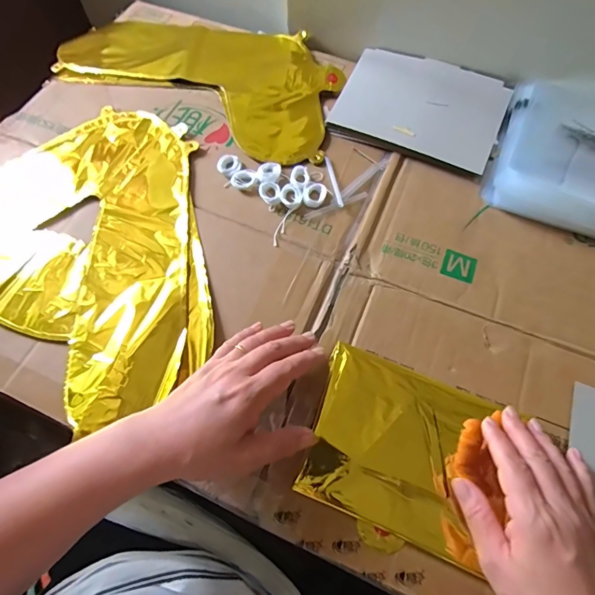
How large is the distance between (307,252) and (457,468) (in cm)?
25.0

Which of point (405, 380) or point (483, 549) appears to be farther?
point (405, 380)

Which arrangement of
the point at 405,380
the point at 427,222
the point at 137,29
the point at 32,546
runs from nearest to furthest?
the point at 32,546, the point at 405,380, the point at 427,222, the point at 137,29

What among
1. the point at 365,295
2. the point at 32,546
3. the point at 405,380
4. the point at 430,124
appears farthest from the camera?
the point at 430,124

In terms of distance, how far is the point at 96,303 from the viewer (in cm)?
38.9

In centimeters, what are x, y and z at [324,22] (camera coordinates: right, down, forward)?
(4.1, -41.9, 60.6)

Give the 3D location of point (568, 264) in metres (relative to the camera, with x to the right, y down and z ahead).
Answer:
(0.288, -0.035, 0.423)

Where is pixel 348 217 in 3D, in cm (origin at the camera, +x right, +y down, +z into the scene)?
(5.7, -9.0, 44.8)

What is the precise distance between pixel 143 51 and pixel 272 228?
14.79 inches

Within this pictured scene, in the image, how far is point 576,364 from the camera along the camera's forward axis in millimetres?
373

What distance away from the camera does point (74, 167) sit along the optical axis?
486 millimetres

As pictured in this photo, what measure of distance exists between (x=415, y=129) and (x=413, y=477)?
0.404 metres

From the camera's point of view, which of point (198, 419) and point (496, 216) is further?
point (496, 216)

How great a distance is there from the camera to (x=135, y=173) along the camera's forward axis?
47.4cm

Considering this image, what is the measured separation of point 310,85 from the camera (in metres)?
0.540

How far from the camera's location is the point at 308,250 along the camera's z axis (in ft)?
1.402

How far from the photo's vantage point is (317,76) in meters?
0.544

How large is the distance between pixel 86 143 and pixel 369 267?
384mm

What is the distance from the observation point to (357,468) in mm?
327

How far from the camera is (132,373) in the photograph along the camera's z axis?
36.3 centimetres

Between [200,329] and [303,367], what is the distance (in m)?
0.119

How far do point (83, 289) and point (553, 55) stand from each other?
0.761 m
